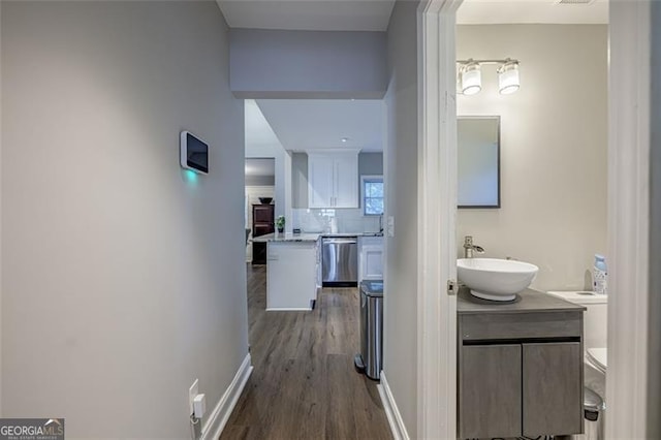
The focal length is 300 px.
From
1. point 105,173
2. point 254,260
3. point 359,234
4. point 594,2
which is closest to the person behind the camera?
point 105,173

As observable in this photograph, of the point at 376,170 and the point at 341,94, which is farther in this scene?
the point at 376,170

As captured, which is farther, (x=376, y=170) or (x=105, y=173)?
(x=376, y=170)

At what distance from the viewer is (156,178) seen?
1.10 meters

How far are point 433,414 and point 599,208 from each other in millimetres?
1683

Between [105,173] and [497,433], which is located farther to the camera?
[497,433]

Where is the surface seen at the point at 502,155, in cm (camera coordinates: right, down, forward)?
(110, -41, 189)

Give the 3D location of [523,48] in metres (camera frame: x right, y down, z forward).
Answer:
(1.22, -1.08, 1.87)

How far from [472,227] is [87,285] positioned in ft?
6.27

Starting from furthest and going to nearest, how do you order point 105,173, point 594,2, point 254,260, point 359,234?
point 254,260 → point 359,234 → point 594,2 → point 105,173

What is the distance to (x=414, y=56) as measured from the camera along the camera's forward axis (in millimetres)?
1324

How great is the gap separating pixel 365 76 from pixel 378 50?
8.0 inches

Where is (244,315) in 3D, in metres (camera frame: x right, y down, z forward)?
(-0.66, 0.73, 2.26)

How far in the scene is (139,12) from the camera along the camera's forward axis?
1.00m

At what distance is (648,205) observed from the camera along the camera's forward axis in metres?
0.46

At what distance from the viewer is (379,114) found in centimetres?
338

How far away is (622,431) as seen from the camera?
1.58 ft

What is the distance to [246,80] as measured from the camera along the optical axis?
193 cm

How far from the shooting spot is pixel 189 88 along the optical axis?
1.35 metres

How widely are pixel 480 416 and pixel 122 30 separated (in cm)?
202

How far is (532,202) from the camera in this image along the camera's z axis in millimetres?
1892

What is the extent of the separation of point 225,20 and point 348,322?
3.00 metres

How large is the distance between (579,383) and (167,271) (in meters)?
1.87
